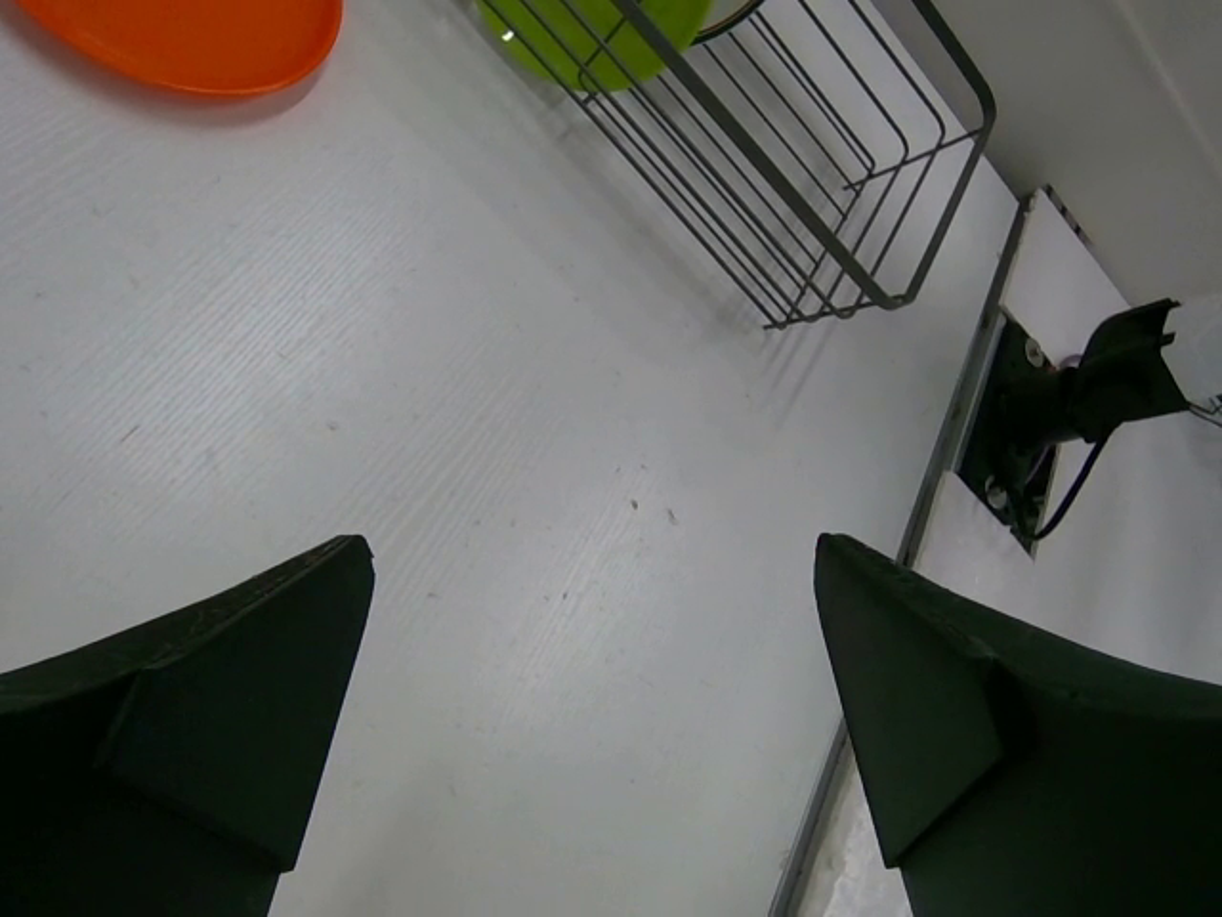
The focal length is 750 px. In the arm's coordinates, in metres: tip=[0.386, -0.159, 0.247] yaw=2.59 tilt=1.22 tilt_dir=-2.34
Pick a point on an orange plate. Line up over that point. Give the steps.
Orange plate: pixel (188, 46)
Going straight down, the gripper lands at: (347, 620)
Offset right in the picture ~ -0.099 m
Offset up in the picture ~ 0.257 m
Picture right, in the arm's axes = (cos(yaw), sin(yaw)) = (cos(2.59), sin(2.59)) = (-0.852, 0.524)
Picture up, in the arm's axes = (-sin(yaw), cos(yaw)) = (-0.524, -0.852)
Move = offset right * picture right + offset up * picture up = -0.099 * (-0.852, 0.524) + 0.257 * (-0.524, -0.852) = (-0.050, -0.271) m
Target = tip + move = (0.386, -0.159) + (-0.050, -0.271) = (0.336, -0.430) m
Length of the move = sqrt((-0.050)**2 + (-0.271)**2) = 0.276 m
Lined up already (within 0.02 m)? 0.276 >= 0.02, so no
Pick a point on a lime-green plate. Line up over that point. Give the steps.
Lime-green plate: pixel (600, 67)
Going straight down, the gripper lands at: (347, 620)
Offset right in the picture ~ 0.103 m
Offset up in the picture ~ 0.315 m
Picture right, in the arm's axes = (cos(yaw), sin(yaw)) = (cos(2.59), sin(2.59)) = (-0.852, 0.524)
Picture up, in the arm's axes = (-sin(yaw), cos(yaw)) = (-0.524, -0.852)
Move = offset right * picture right + offset up * picture up = 0.103 * (-0.852, 0.524) + 0.315 * (-0.524, -0.852) = (-0.253, -0.214) m
Target = tip + move = (0.386, -0.159) + (-0.253, -0.214) = (0.133, -0.373) m
Length of the move = sqrt((-0.253)**2 + (-0.214)**2) = 0.331 m
Lined up already (within 0.02 m)? 0.331 >= 0.02, so no
